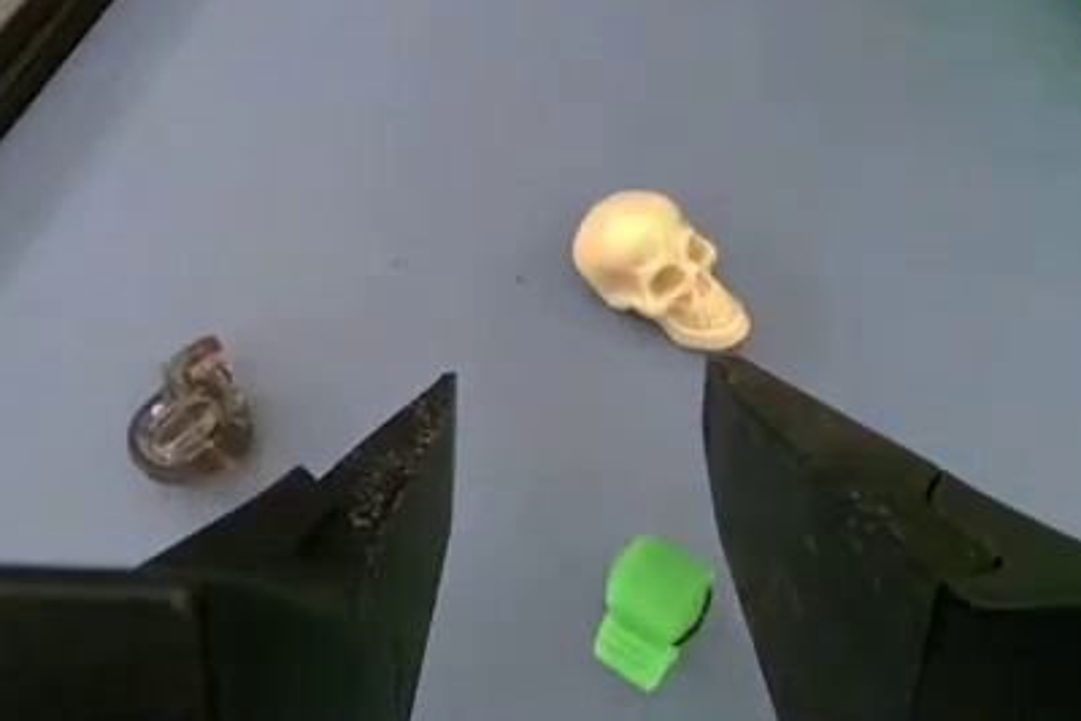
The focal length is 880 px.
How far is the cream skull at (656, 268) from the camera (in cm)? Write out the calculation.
Physical span ~ 3.4 cm
Edge pixels: (595, 207), (732, 344)
Span in pixels = sqrt((732 - 595)**2 + (344 - 207)**2) = 194 px
Distance from the camera = focal length * physical span / span in pixels = 880 * 3.4 / 194 = 15.4 cm
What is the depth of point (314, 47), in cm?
20.6
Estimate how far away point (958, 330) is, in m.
0.154
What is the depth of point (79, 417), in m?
0.165
